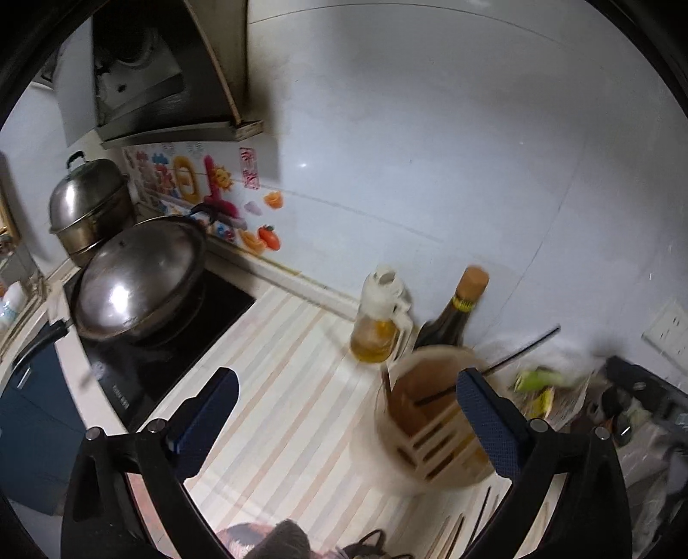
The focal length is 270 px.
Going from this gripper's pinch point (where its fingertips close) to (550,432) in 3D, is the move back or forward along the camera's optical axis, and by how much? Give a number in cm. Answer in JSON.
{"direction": "back", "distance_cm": 7.4}

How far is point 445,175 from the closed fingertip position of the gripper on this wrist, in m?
0.256

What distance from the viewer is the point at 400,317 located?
14.33 inches

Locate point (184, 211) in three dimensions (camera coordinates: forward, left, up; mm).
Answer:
(620, 458, 224)

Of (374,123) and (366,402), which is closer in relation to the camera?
(374,123)

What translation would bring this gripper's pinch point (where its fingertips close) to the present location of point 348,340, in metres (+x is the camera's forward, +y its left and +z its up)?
(0.361, -0.004, -0.058)

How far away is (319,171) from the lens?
360 millimetres

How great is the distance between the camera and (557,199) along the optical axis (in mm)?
217

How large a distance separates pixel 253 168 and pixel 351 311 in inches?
12.76

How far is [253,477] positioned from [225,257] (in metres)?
0.509

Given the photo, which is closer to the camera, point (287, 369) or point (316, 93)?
point (316, 93)

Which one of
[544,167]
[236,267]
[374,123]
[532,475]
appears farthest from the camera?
[236,267]

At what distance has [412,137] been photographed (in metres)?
0.267

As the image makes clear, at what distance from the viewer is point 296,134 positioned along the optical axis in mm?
333

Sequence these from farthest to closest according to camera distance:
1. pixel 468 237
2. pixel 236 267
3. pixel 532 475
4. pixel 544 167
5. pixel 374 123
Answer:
pixel 236 267 > pixel 468 237 > pixel 374 123 > pixel 544 167 > pixel 532 475

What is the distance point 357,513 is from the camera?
0.281 m

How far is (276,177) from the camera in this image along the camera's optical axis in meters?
0.405

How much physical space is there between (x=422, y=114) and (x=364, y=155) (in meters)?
0.097

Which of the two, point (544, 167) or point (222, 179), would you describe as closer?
point (544, 167)

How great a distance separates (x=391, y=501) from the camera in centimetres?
29.6

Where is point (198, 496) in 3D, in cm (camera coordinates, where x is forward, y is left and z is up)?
(26.5, 22.9, -31.5)

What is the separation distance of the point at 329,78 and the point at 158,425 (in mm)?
370

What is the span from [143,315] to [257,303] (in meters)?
0.253

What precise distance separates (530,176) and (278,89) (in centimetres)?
35.1

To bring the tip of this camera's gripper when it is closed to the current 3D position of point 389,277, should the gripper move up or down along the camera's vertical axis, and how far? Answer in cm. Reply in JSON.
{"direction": "up", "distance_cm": 5.4}

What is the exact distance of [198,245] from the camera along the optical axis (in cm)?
44.9

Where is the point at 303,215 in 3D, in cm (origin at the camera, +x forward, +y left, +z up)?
(43.2, 7.3, 12.8)
